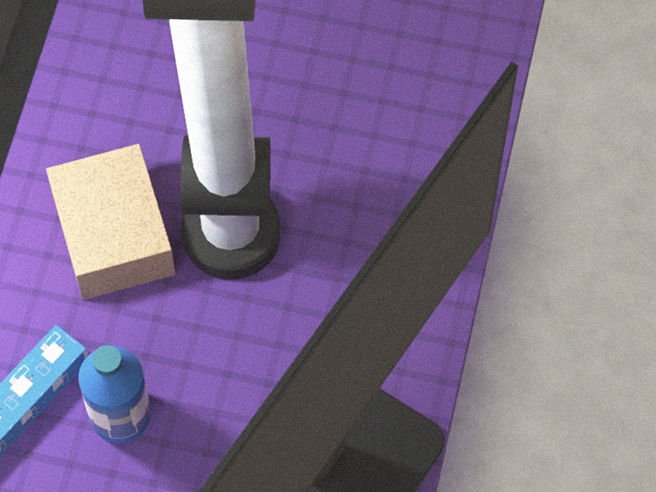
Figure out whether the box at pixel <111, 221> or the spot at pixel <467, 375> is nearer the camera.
Pretty sure it's the box at pixel <111, 221>.
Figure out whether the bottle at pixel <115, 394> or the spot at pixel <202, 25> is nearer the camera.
Pretty sure it's the spot at pixel <202, 25>.
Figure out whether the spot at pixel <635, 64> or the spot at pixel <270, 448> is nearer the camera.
Pretty sure it's the spot at pixel <270, 448>.
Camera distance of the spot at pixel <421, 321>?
Maybe 2.32 m.
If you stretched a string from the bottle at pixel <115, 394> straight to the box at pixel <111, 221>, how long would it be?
roughly 0.24 m
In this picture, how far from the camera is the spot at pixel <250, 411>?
Somewhere near 2.42 m.
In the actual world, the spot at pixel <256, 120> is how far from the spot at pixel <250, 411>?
Approximately 0.37 m.
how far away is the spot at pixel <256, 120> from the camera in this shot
Looks like 2.57 m.
